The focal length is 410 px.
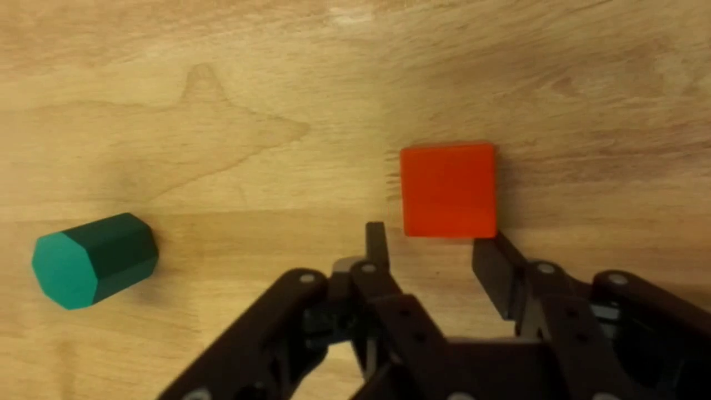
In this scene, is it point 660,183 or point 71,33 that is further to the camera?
point 71,33

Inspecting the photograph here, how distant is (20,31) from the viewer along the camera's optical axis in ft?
0.701

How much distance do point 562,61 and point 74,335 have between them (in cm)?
29.9

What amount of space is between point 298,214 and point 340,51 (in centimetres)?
7.5

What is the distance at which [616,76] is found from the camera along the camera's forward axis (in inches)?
5.79

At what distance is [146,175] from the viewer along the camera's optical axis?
0.211 metres

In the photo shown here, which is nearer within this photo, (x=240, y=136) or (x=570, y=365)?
(x=570, y=365)

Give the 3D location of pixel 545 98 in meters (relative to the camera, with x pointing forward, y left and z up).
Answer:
(0.155, -0.071, 0.039)

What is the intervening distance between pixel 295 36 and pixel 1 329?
273 mm

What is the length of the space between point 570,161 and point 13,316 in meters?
0.331

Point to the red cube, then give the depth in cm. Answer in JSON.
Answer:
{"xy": [449, 191], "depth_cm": 15.2}

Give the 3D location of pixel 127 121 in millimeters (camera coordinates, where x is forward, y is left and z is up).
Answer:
(207, 117, 41)

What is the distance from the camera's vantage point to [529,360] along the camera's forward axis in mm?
90

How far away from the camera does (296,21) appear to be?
0.174 meters

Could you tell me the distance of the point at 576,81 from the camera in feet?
0.495

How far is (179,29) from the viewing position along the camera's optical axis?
0.189 metres

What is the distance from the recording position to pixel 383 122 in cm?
17.3

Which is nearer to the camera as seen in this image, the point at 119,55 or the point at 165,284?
the point at 119,55
